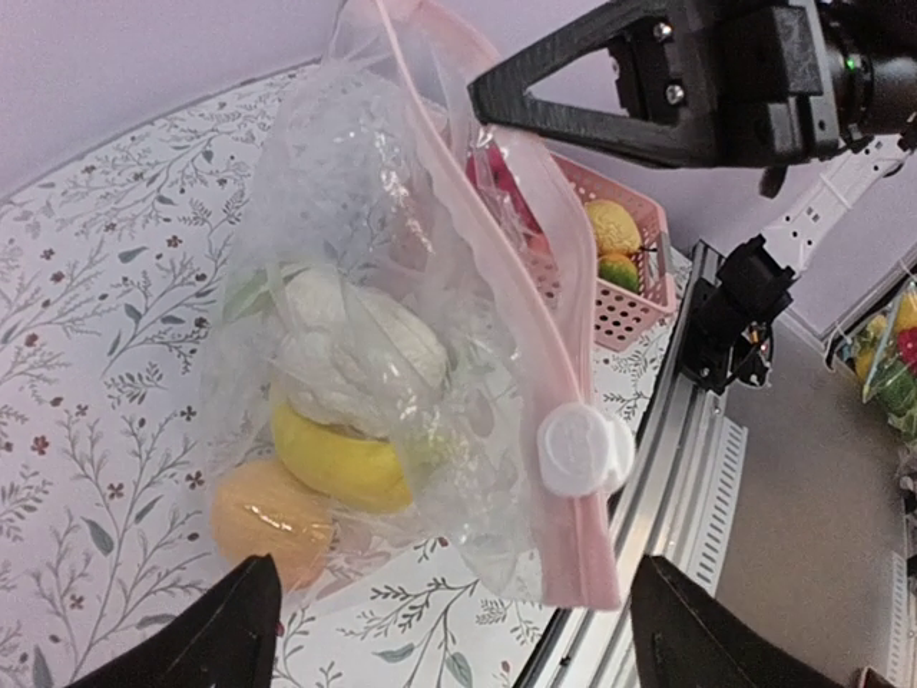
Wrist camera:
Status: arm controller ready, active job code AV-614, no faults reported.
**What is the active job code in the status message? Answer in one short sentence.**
The active job code is AV-614.

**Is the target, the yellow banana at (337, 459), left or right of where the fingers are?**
left

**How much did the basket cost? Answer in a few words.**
Can't tell from the photo.

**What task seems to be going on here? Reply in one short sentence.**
Robot grippers seem to be handling a clear plastic bag with produce-like items in it, perhaps to open or close it.

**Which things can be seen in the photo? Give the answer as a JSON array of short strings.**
["clear plastic bag with a pink edge", "round white piece on the bag's edge", "yellow produce-like item", "pale white item", "orange-tan round item", "pink basket with holes", "black robot gripper", "floral-patterned table surface", "metal rail"]

